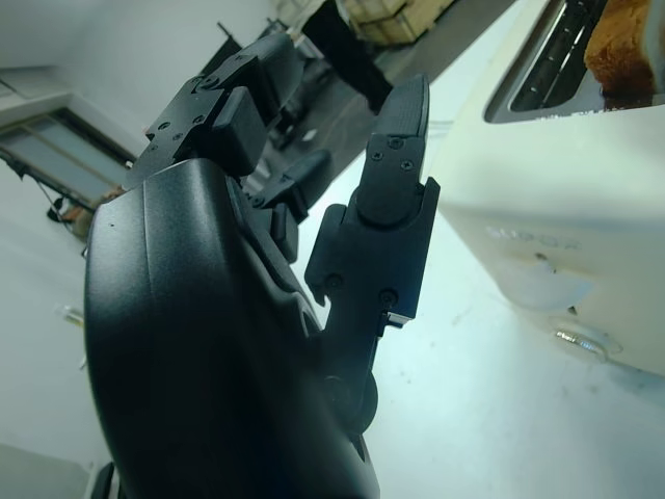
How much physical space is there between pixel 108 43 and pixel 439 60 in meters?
3.105

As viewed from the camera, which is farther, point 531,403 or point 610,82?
point 531,403

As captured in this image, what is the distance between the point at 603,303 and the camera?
0.446 ft

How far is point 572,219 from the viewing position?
10.7 centimetres

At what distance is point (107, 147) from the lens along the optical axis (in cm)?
335.0

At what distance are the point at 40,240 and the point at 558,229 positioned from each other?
9.229ft

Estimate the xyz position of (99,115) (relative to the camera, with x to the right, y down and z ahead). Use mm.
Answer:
(-2399, -1336, 3262)

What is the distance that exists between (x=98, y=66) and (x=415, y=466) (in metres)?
4.177

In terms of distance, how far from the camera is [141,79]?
3.132m

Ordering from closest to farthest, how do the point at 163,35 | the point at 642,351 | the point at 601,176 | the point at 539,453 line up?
1. the point at 601,176
2. the point at 642,351
3. the point at 539,453
4. the point at 163,35

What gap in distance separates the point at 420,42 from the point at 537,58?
249.9 centimetres

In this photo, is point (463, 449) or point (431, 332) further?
point (431, 332)

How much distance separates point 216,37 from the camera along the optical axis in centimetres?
290.5

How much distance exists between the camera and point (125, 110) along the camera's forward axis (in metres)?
3.308

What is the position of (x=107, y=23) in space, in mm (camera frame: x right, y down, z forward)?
(-2047, -2057, 2856)

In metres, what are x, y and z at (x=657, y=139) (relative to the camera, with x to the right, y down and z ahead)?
(0.107, -0.033, 0.096)

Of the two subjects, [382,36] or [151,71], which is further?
[151,71]

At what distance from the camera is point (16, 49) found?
258.7cm

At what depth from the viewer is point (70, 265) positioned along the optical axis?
2.114 meters

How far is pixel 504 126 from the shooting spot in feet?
0.465

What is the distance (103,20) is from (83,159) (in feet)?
4.333

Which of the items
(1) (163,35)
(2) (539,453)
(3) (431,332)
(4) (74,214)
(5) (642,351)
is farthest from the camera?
(1) (163,35)

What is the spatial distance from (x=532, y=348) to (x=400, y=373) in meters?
0.104
